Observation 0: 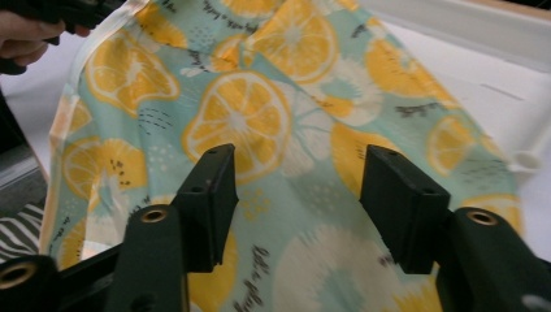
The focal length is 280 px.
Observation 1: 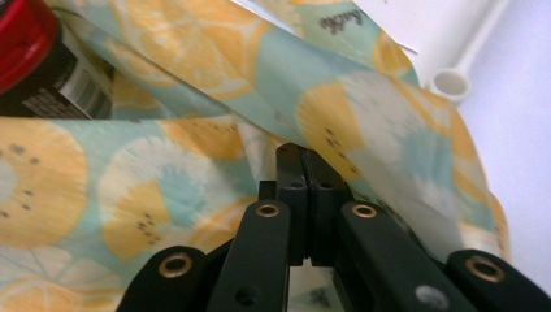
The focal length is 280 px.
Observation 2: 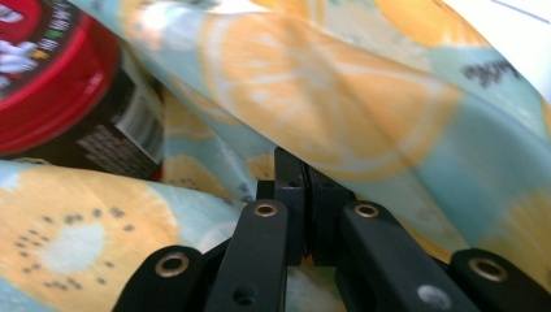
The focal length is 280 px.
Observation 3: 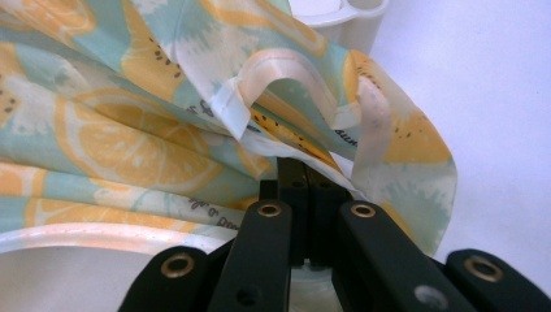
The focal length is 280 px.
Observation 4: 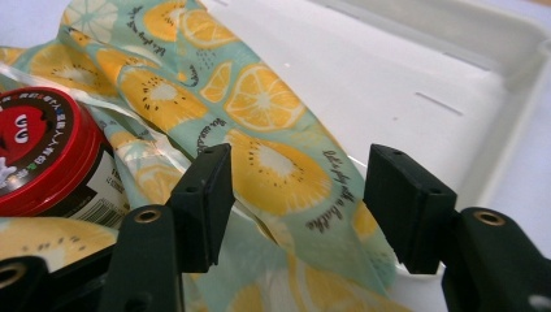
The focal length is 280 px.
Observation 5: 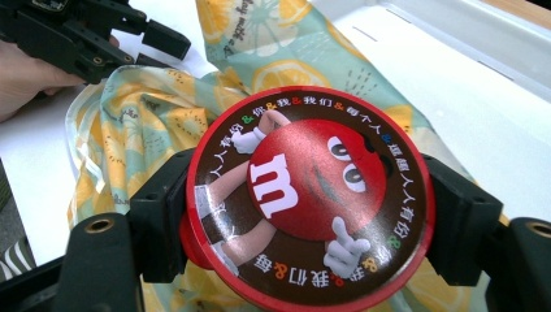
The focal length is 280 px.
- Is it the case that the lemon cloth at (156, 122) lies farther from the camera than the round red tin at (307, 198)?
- yes
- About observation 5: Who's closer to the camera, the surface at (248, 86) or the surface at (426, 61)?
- the surface at (248, 86)
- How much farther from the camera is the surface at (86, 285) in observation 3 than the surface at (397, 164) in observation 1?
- 2.4 centimeters
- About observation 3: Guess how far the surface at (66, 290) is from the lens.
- 9.8 centimeters
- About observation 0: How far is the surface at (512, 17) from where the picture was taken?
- 27.2 centimeters
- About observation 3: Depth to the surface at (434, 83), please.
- 12.7 centimeters
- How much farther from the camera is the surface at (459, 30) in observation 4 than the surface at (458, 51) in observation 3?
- 9.1 centimeters
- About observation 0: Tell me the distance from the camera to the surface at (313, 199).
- 13.2 centimeters
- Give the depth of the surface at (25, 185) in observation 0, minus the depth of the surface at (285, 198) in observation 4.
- 96.9 centimeters
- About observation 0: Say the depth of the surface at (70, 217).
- 15.5 centimeters
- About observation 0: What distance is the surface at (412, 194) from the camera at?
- 7.5 centimeters
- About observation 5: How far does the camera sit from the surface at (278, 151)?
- 8.1 centimeters
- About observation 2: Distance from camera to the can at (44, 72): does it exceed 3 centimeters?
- yes
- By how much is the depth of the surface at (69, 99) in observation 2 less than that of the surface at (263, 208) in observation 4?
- 5.5 centimeters
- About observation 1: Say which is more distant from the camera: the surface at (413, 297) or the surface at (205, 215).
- the surface at (205, 215)
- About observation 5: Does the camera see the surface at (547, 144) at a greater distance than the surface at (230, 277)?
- yes
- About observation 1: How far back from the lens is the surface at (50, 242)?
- 8.8 centimeters
